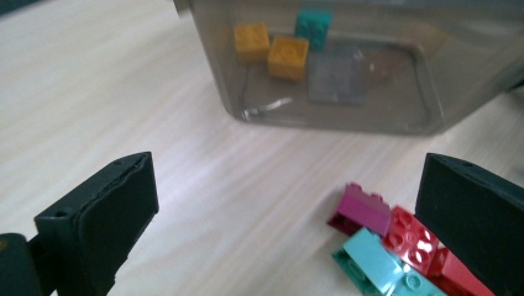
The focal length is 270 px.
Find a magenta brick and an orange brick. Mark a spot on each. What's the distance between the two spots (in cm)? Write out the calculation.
Magenta brick: at (362, 211), depth ≈ 16.5 cm
Orange brick: at (251, 38), depth ≈ 14.7 cm
Difference in the image plane ≈ 12.0 cm
Depth difference = 16.5 − 14.7 = 1.8 cm
Straight-line distance = √(difference in the image plane² + depth difference²) = √(12.0² + 1.8²) = 12.1 cm
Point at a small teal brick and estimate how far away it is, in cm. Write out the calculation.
Position in the image: (313, 21)
Edges: (296, 26), (326, 32)
Apparent size = √((326 − 296)² + (32 − 26)²) = 31 px
Physical size ≈ 1.6 cm
Depth = focal length × physical size ÷ apparent size = 270 × 1.6 ÷ 31 = 13.9 cm
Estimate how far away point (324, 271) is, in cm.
17.7
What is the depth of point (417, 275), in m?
0.154
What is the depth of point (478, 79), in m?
0.160
